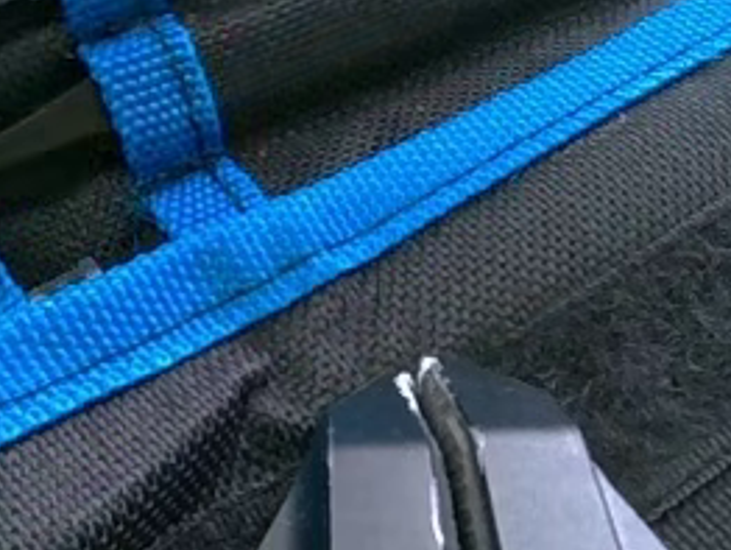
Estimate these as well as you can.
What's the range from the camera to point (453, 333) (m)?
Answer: about 0.102 m
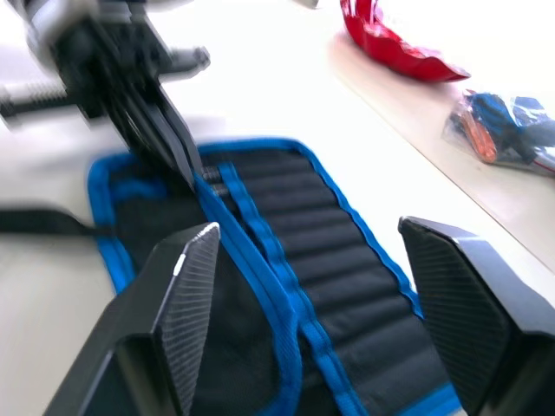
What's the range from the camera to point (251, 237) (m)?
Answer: about 0.202 m
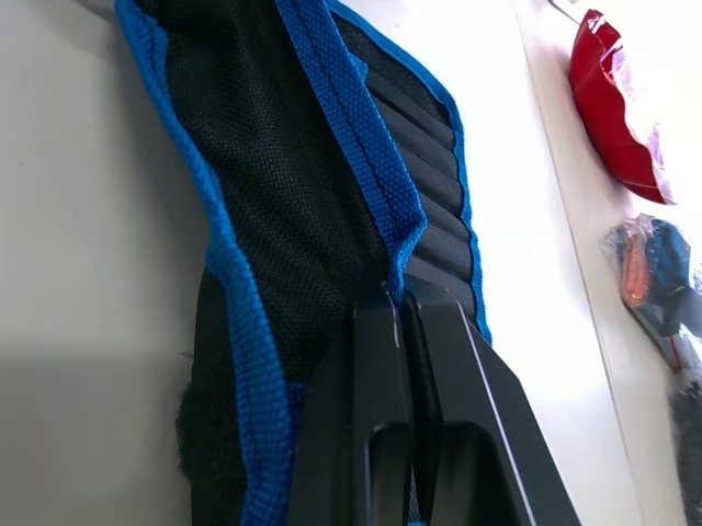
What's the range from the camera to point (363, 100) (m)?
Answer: about 0.113 m
